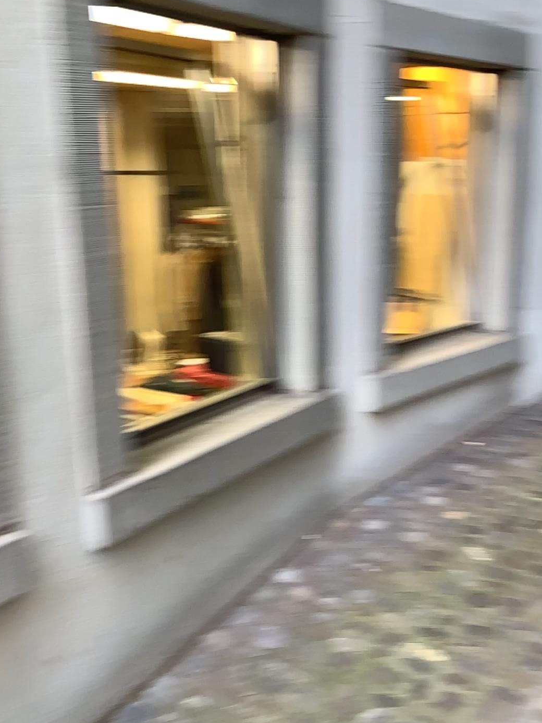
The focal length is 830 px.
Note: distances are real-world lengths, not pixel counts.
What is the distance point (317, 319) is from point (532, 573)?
113 centimetres

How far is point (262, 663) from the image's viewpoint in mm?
2291

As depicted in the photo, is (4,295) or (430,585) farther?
(430,585)

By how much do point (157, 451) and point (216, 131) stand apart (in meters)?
1.13

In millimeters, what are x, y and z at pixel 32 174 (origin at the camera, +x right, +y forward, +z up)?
(-520, 1825, 408)

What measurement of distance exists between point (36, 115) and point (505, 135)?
2690 mm

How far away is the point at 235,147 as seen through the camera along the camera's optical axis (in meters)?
2.74

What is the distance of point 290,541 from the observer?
292 centimetres

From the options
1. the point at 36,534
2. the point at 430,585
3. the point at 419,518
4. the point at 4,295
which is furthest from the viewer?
the point at 419,518

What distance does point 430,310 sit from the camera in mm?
4037

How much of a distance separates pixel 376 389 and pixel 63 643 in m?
1.73

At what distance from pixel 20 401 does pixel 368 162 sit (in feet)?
5.99

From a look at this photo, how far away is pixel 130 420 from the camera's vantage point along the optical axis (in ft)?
8.17

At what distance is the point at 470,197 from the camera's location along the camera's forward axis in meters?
3.85

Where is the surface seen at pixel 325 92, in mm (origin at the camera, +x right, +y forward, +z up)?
(186, 2887, 922)

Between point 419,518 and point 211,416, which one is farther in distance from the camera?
point 419,518

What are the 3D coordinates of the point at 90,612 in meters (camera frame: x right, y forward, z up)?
(-0.46, 2.12, -0.64)

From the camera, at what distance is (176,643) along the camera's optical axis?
239 cm

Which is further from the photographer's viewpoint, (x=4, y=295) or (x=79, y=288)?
(x=79, y=288)

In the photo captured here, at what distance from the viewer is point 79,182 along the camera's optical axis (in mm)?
1943

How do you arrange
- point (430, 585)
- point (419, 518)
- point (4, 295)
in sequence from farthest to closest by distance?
point (419, 518) > point (430, 585) > point (4, 295)

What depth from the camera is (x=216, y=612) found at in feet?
8.30

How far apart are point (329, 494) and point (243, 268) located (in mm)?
961
